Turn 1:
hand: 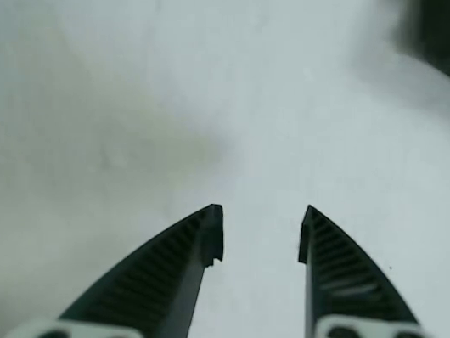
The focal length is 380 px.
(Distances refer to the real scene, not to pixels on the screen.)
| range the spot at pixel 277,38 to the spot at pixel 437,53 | 0.068 meters. |
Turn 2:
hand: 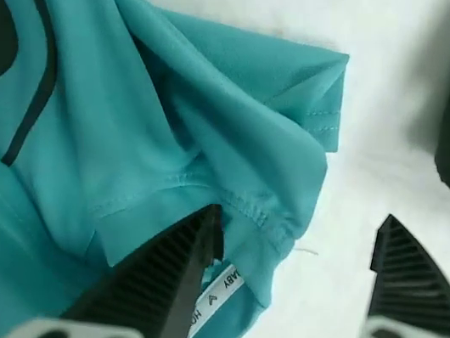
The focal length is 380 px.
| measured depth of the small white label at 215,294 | 0.170 meters. |
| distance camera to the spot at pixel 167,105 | 0.142 meters. |
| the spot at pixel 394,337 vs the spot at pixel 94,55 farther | The spot at pixel 94,55. |
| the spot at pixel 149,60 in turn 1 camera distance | 0.161 meters. |
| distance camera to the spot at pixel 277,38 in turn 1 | 0.169 meters. |
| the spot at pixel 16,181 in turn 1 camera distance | 0.153 meters. |
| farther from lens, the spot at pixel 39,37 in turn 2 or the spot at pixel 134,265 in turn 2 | The spot at pixel 39,37 in turn 2. |
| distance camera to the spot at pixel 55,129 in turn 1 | 0.155 meters. |
